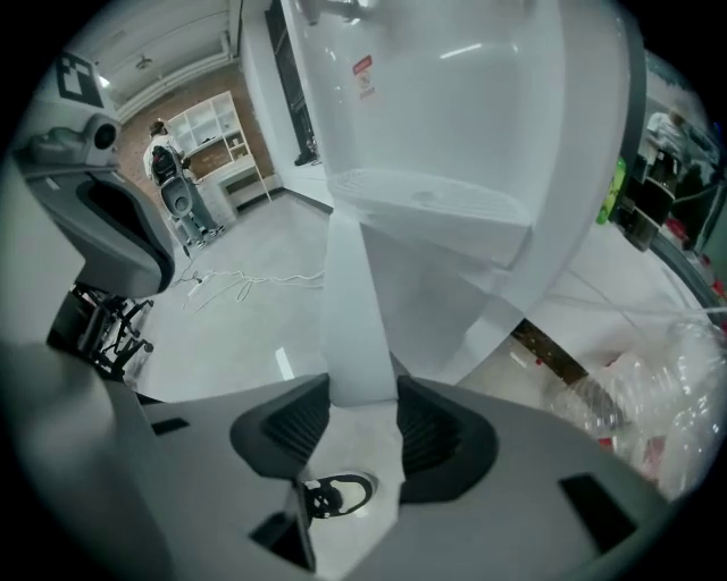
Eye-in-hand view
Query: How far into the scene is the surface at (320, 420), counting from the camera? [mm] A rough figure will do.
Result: 82
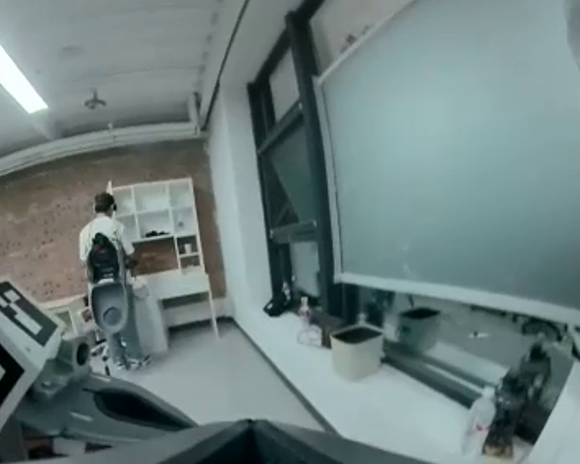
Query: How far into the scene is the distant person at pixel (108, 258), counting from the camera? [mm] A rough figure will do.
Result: 1700
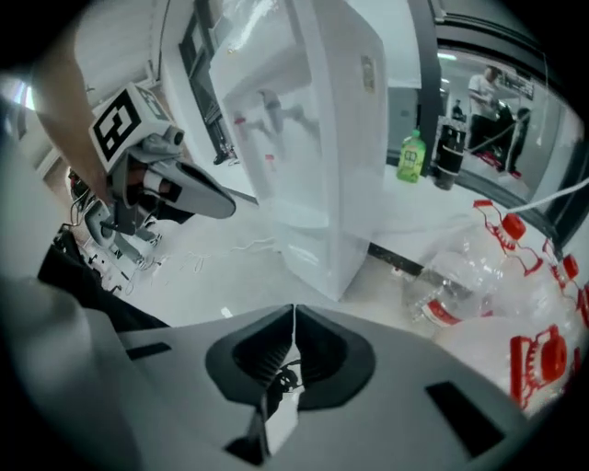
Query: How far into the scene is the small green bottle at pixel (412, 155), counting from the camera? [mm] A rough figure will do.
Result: 389
